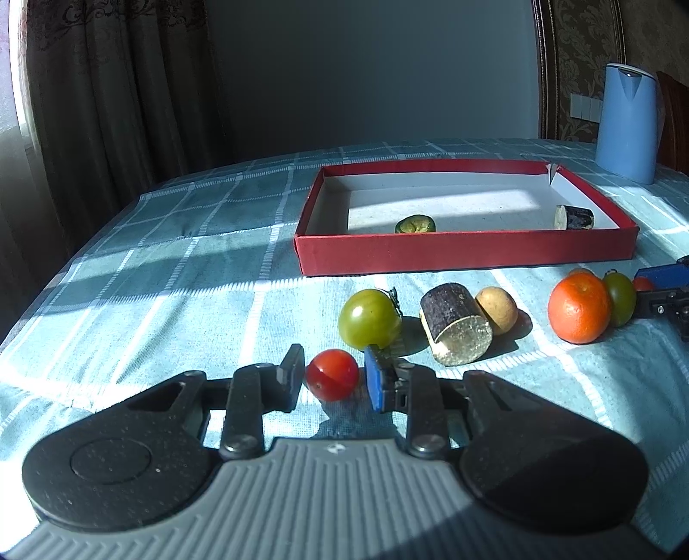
To get the green tomato at <369, 318> over to the small tan fruit at <498, 306>, would it have to go right or left in the image? right
does moving the cherry tomato at <331, 378> to the red-walled box at <491, 210> mean bringing it closer to the camera or farther from the camera? farther
To land on the red-walled box at <491, 210>, should the cherry tomato at <331, 378> move up or down on screen? up
